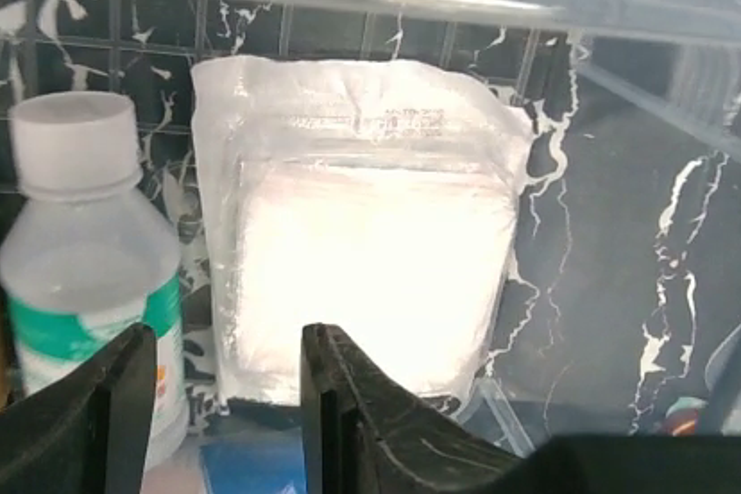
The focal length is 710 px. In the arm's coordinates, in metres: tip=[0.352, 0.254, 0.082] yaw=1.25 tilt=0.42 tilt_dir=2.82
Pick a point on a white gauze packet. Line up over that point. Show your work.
White gauze packet: pixel (362, 183)
Going straight down, the gripper lands at: (232, 232)
Gap right in the picture ≈ 0.035 m
Gap up in the picture ≈ 0.014 m
Picture right, in the arm's axes = (cos(yaw), sin(yaw)) = (cos(1.25), sin(1.25)) = (0.315, 0.949)
Picture up, in the arm's axes = (-sin(yaw), cos(yaw)) = (-0.949, 0.315)
Move = gap right × picture right + gap up × picture up = 0.035 × (0.315, 0.949) + 0.014 × (-0.949, 0.315) = (-0.002, 0.038) m
Target = tip + move = (0.352, 0.254) + (-0.002, 0.038) = (0.350, 0.292) m
Distance to move = √((-0.002)² + 0.038²) = 0.038 m
Lined up before moving (within 0.02 m)? 0.038 ≥ 0.02, so no
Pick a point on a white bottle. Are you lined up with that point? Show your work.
White bottle: pixel (88, 258)
Going straight down, the gripper lands at: (232, 232)
Gap right in the picture ≈ -0.034 m
Gap up in the picture ≈ 0.006 m (as if seen from straight overhead; perspective puts the point's pixel below the landing spot)
Picture right, in the arm's axes = (cos(yaw), sin(yaw)) = (cos(1.25), sin(1.25)) = (0.315, 0.949)
Picture up, in the arm's axes = (-sin(yaw), cos(yaw)) = (-0.949, 0.315)
Move = gap right × picture right + gap up × picture up = -0.034 × (0.315, 0.949) + 0.006 × (-0.949, 0.315) = (-0.016, -0.030) m
Target = tip + move = (0.352, 0.254) + (-0.016, -0.030) = (0.336, 0.224) m
Distance to move = √((-0.016)² + (-0.030)²) = 0.034 m
Lined up (within 0.02 m)? 0.034 ≥ 0.02, so no
